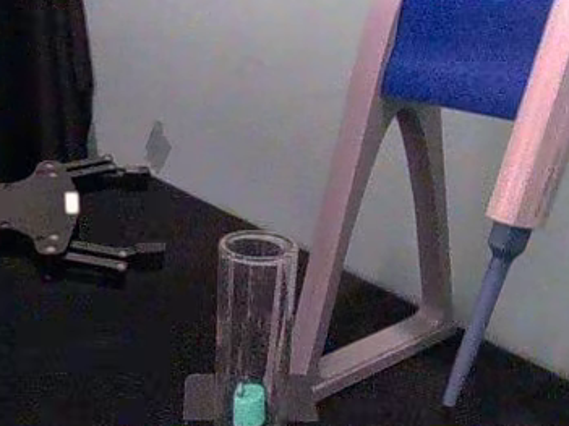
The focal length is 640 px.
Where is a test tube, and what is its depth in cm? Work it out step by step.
Position in the image: (245, 311)
Edges: (215, 375), (287, 378)
Span in pixels = √((287 - 215)² + (378 - 375)²) = 72 px
Real span ≈ 1.6 cm
Depth = focal length · real span / span in pixels = 640 · 1.6 / 72 = 14.2 cm
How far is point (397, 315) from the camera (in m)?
0.54
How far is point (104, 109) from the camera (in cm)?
100.5
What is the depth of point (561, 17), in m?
0.27
